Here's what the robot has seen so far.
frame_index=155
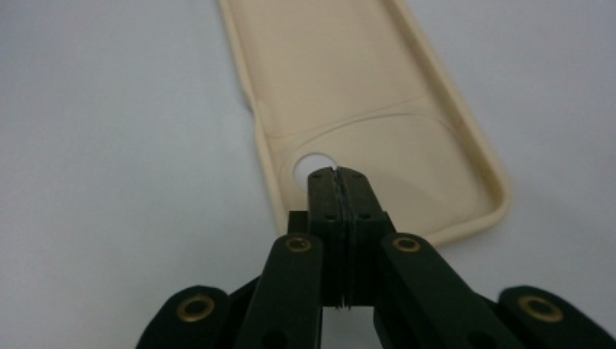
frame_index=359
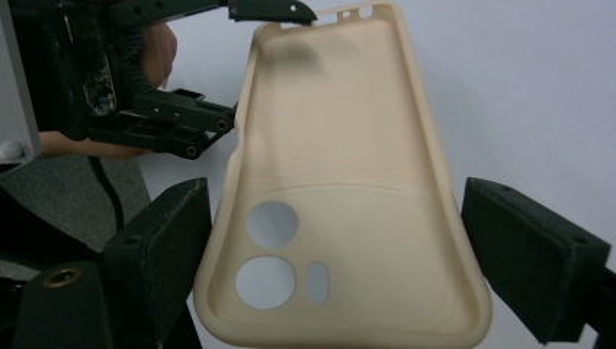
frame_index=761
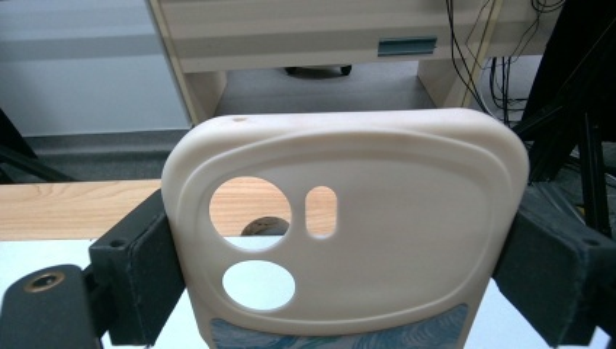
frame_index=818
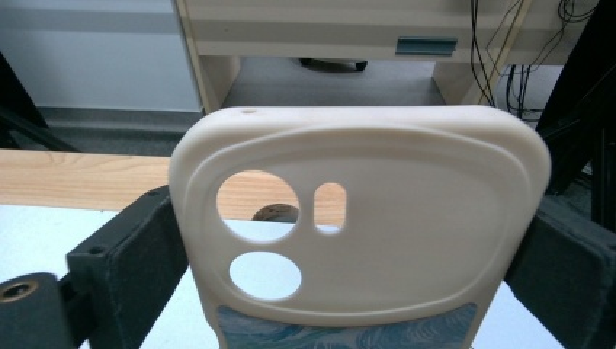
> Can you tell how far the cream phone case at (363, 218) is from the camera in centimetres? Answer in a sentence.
The camera is separated from the cream phone case at (363, 218) by 7.3 cm.
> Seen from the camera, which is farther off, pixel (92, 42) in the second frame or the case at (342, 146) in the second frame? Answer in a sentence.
Given pixel (92, 42) in the second frame and the case at (342, 146) in the second frame, the farther one from the lens is pixel (92, 42) in the second frame.
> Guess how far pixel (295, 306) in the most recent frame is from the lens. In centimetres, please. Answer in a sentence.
The depth of pixel (295, 306) in the most recent frame is 8.4 cm.
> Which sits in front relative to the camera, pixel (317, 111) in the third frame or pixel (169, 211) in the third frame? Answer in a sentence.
Between pixel (317, 111) in the third frame and pixel (169, 211) in the third frame, the one that comes first in depth is pixel (169, 211) in the third frame.
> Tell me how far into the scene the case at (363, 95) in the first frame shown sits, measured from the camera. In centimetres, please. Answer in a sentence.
The camera's distance to the case at (363, 95) in the first frame shown comes out to 13.8 cm.
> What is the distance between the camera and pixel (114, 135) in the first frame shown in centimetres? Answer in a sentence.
The camera's distance to pixel (114, 135) in the first frame shown comes out to 13.8 cm.
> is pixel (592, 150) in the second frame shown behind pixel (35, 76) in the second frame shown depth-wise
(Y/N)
Y.
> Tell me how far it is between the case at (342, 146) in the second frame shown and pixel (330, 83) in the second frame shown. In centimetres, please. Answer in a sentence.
The distance of the case at (342, 146) in the second frame shown from pixel (330, 83) in the second frame shown is about 4.6 cm.
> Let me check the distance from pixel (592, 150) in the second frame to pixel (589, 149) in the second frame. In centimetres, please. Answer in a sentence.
The real-world distance between pixel (592, 150) in the second frame and pixel (589, 149) in the second frame is approximately 0.2 cm.
